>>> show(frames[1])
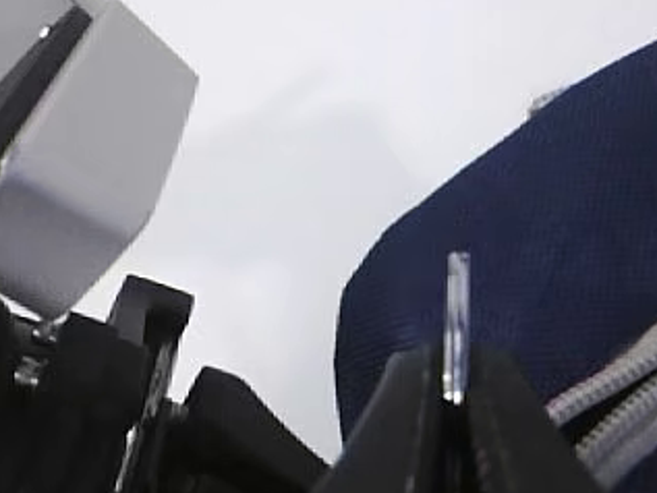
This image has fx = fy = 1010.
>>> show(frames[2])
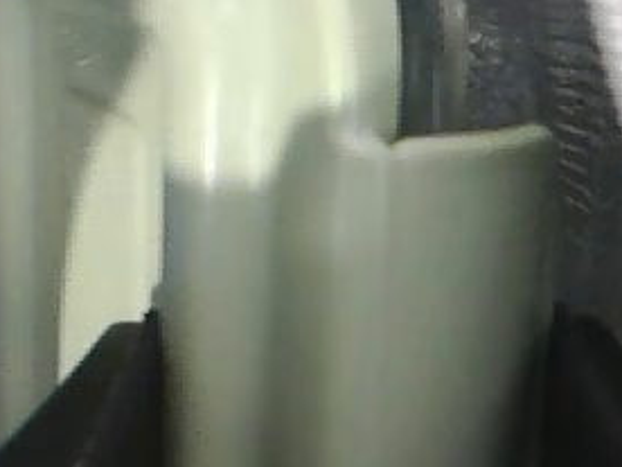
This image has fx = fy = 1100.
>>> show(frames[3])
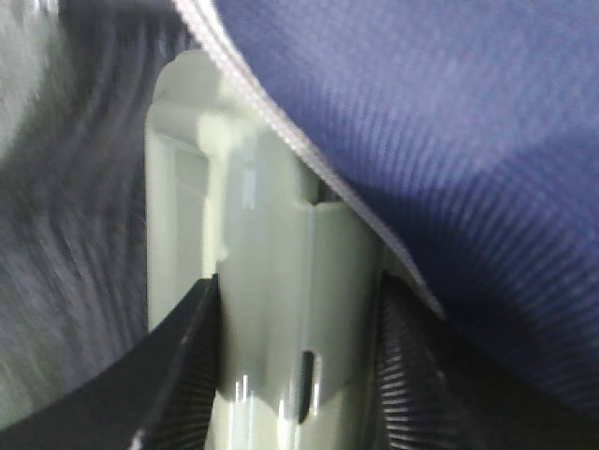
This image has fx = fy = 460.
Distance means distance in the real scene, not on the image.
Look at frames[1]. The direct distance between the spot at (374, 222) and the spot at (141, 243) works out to 142 mm.
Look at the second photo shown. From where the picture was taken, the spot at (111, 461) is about 92 mm away.
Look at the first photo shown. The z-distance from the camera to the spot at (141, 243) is 598 mm.
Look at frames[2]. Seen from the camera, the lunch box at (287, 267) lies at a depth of 97 mm.
